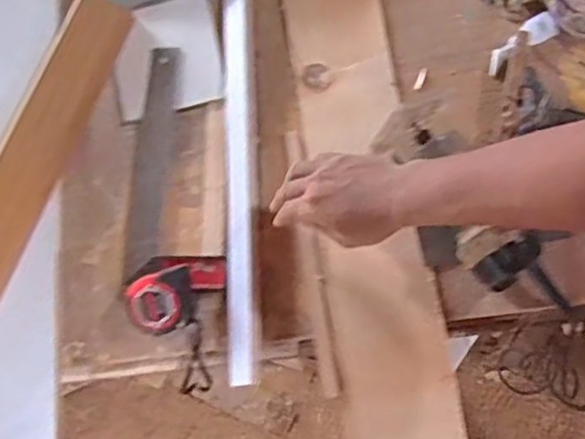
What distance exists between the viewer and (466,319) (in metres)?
0.690

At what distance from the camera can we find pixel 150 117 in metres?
0.821

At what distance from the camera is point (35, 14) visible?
0.884m

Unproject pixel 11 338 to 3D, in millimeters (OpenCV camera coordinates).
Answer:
(-302, 132, 778)

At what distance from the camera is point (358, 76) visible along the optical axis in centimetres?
78.3

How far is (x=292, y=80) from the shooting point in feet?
2.619

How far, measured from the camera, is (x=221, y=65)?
80.9 centimetres

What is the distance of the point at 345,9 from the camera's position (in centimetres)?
80.8

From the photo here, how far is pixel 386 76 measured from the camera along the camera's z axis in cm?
77.2

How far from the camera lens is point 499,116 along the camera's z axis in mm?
720

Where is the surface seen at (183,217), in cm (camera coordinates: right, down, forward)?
(-12.0, -0.2, 78.0)

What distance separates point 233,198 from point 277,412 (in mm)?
800

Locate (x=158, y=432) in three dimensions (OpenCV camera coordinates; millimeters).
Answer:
(-284, 474, 1494)

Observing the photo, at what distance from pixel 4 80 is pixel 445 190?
0.597 m

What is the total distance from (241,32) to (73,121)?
23.4 centimetres

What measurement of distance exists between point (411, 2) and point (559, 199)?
42.3 centimetres

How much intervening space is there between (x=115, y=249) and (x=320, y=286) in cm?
24.4
